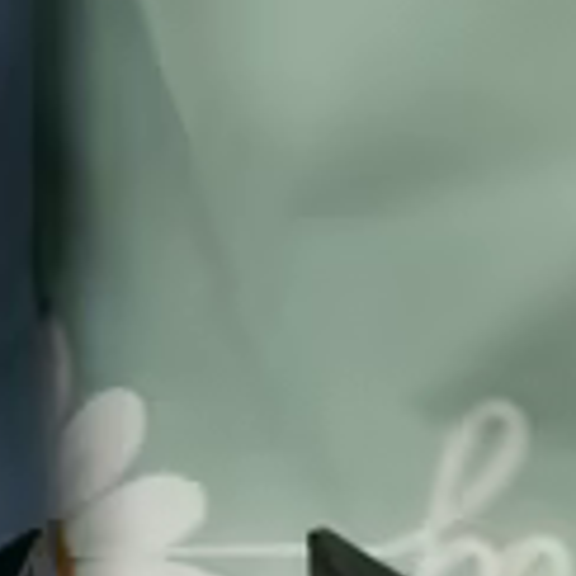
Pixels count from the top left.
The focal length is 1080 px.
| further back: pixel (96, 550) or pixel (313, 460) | pixel (96, 550) |
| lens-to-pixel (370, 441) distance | 19 cm |
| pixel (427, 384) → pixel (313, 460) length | 3 cm |
